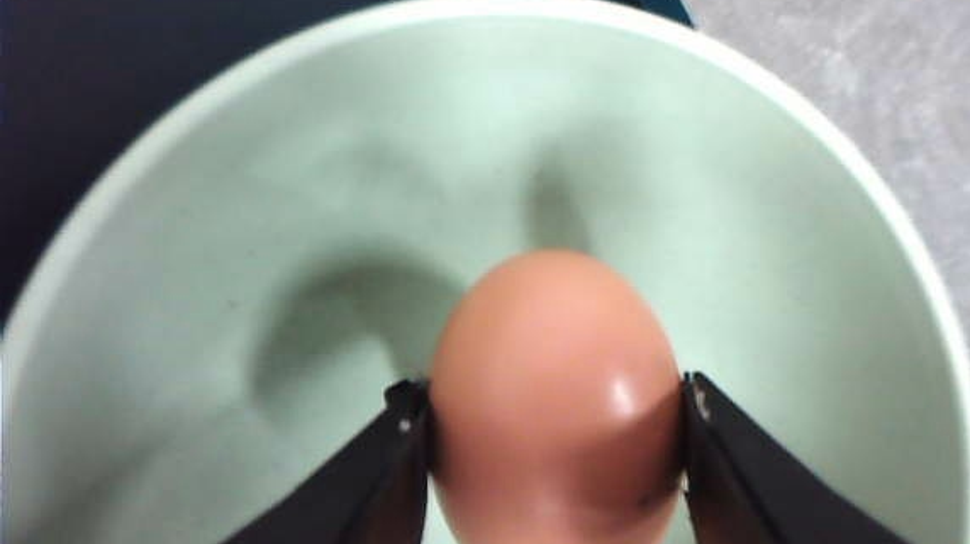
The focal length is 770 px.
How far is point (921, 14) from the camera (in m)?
0.205
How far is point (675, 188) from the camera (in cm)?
14.1
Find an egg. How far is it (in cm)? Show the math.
Location: (555, 383)
Endpoints: (434, 427), (680, 427)
Apparent span = 680 − 434 = 246 px
Physical span ≈ 3.7 cm
Distance = focal length × physical span / apparent span = 770 × 3.7 / 246 = 11.6 cm
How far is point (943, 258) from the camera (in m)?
0.198
